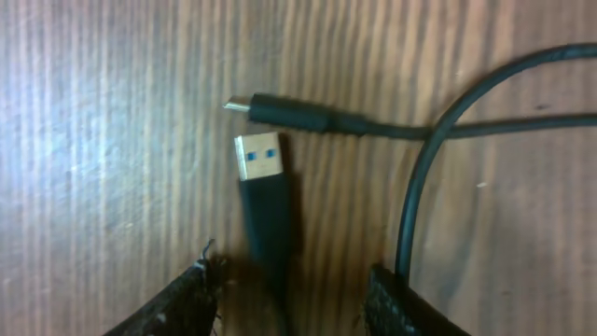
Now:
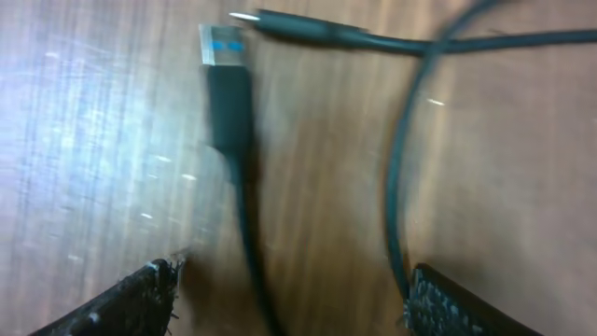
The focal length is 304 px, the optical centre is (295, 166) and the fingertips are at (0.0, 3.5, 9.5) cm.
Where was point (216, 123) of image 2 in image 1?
[258, 239]
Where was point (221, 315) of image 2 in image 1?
out of view
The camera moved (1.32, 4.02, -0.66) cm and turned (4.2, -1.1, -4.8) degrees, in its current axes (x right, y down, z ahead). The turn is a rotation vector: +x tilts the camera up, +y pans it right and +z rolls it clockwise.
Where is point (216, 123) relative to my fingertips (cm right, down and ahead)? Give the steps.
Same point in image 1: (258, 239)
Lens distortion: small
With the camera's turn undone = (258, 239) rotated by (-4.2, 1.1, 4.8) degrees = (256, 260)
Disparity in y = 260 - 123 = 137 px
Pixels from centre = 260 - 166 = 94 px
Depth = (focal length * move down - pixels from centre * move ahead) / disparity = (304 * 4.02 - 94 * (-0.66)) / 137 = (1222.08 - (-62.04)) / 137 = 1284.12 / 137 = 9.4 cm
Right of the camera = (x - centre x) * depth / focal length = (216 - 295) * 9.4 / 304 = -2.4 cm
Down from the camera = (y - centre y) * depth / focal length = (123 - 166) * 9.4 / 304 = -1.3 cm
Offset = (right, down, depth) - fingertips = (-2.4, -1.3, 9.4) - (0.0, 3.5, 9.5) = (-2.4, -4.8, -0.1) cm
Is that point where the fingertips would close? no
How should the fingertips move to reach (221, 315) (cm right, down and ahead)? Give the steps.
Same point in image 1: out of view, so can't triangulate
Depth by eye: about 10.5 cm
Right of the camera = (x - centre x) * depth / focal length = (221 - 295) * 10.5 / 304 = -2.6 cm
Down from the camera = (y - centre y) * depth / focal length = (315 - 166) * 10.5 / 304 = 5.1 cm
Offset = (right, down, depth) - fingertips = (-2.6, 5.1, 10.5) - (0.0, 3.5, 9.5) = (-2.6, 1.6, 1.0) cm
Is that point where the fingertips would close? no
